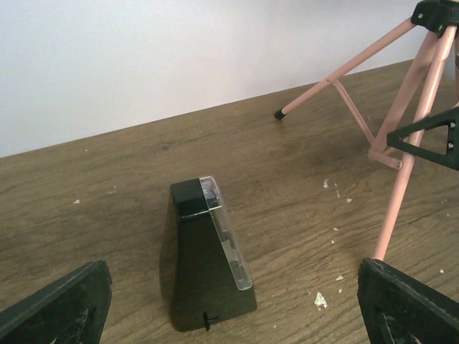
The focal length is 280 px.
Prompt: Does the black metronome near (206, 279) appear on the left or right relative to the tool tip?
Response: left

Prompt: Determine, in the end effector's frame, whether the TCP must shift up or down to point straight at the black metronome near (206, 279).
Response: down

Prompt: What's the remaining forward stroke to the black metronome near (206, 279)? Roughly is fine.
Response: 12 cm

